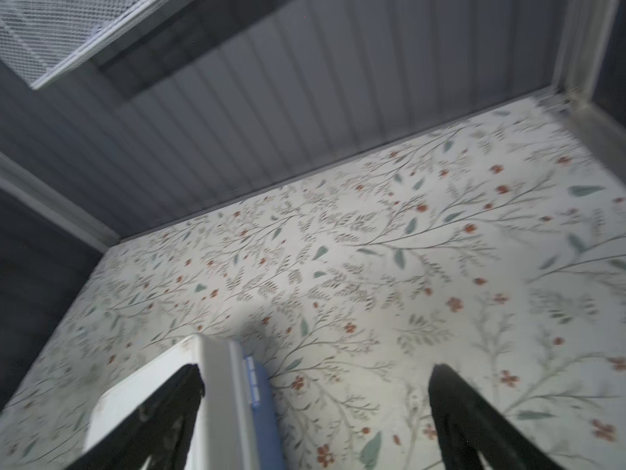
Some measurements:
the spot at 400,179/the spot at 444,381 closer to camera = spot at 444,381
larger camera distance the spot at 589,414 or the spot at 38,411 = spot at 38,411
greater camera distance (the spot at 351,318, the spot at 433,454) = spot at 351,318
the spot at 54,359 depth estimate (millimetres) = 597
